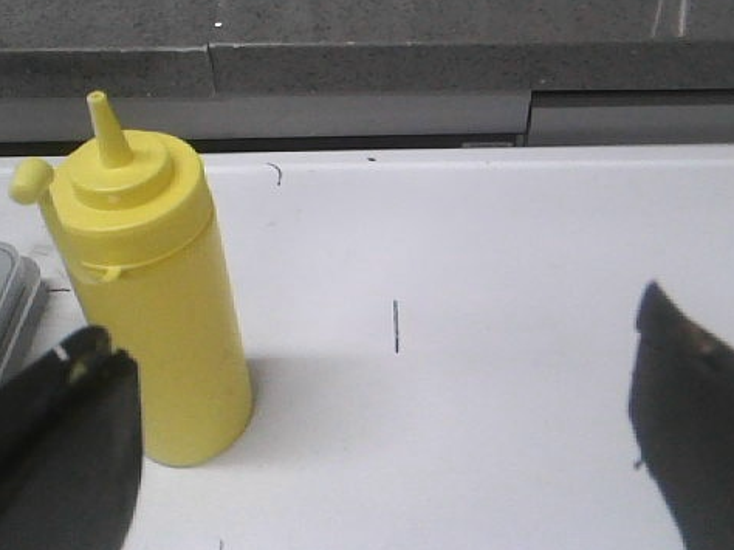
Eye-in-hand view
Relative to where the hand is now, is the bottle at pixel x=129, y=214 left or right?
left

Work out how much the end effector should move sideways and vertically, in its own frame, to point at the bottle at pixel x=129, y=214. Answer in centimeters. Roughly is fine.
left 9 / down 4

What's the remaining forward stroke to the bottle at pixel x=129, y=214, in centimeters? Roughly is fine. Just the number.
16

